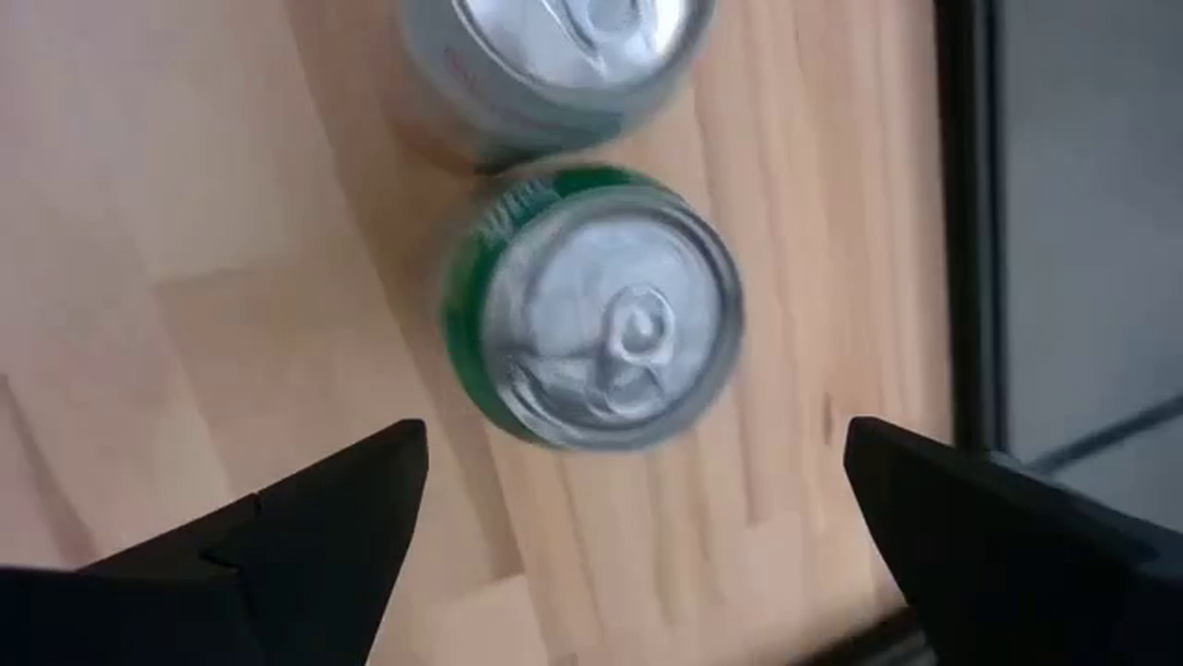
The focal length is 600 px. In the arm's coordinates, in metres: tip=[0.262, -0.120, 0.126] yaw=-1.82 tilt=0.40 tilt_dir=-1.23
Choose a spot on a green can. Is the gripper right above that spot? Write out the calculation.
Green can: at (596, 333)
Where the gripper would land: (630, 429)
Gap right in the image ≈ -0.007 m
Gap up in the image ≈ 0.019 m
Image right, in the arm's axes = (cos(yaw), sin(yaw)) = (cos(-1.82), sin(-1.82)) = (-0.247, -0.969)
Image up, in the arm's axes = (-sin(yaw), cos(yaw)) = (0.969, -0.247)
Move = gap right · image right + gap up · image up = -0.007 · (-0.247, -0.969) + 0.019 · (0.969, -0.247) = (0.020, 0.002) m
Goal = tip + move = (0.262, -0.120) + (0.020, 0.002) = (0.282, -0.118) m
Distance to move = √(0.020² + 0.002²) = 0.02010 m
Lined up (within 0.02 m)? 0.02010 ≥ 0.02, so no
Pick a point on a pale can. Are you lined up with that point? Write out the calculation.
Pale can: at (538, 58)
Where the gripper would land: (630, 429)
Gap right in the image ≈ -0.018 m
Gap up in the image ≈ 0.066 m
Image right, in the arm's axes = (cos(yaw), sin(yaw)) = (cos(-1.82), sin(-1.82)) = (-0.247, -0.969)
Image up, in the arm's axes = (-sin(yaw), cos(yaw)) = (0.969, -0.247)
Move = gap right · image right + gap up · image up = -0.018 · (-0.247, -0.969) + 0.066 · (0.969, -0.247) = (0.068, 0.001) m
Goal = tip + move = (0.262, -0.120) + (0.068, 0.001) = (0.330, -0.119) m
Distance to move = √(0.068² + 0.001²) = 0.068 m
Lined up (within 0.02 m)? 0.068 ≥ 0.02, so no
